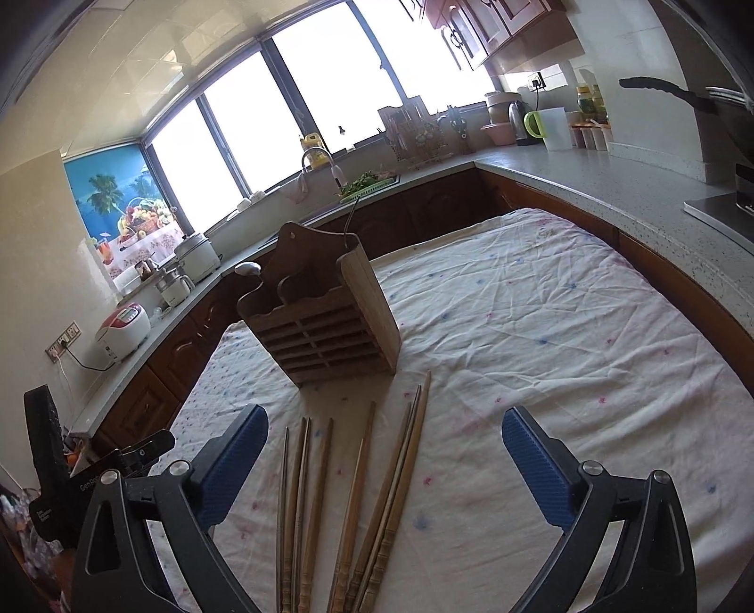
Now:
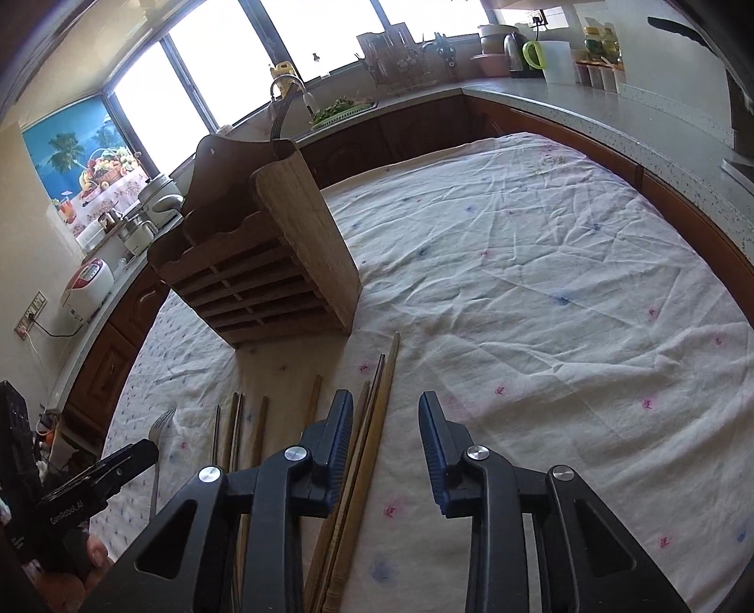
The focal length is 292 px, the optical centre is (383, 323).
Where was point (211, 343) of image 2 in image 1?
[274, 384]
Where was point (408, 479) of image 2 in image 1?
[439, 459]
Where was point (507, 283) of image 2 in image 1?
[505, 334]
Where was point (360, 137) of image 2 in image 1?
[386, 211]
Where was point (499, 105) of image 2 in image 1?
[507, 179]
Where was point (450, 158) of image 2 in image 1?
[464, 237]
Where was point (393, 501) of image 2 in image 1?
[429, 474]
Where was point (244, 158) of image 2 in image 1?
[320, 244]
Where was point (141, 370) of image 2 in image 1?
[197, 405]
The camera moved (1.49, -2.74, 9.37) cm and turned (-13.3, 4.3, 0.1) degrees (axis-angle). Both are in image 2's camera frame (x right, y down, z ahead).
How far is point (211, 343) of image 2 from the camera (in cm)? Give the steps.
In image 1: (274, 384)
Lens distortion: too large to triangulate
Depth ≈ 29.8 cm
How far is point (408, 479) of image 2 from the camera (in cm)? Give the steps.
In image 1: (439, 459)
Lens distortion: too large to triangulate
Depth ≈ 14.0 cm
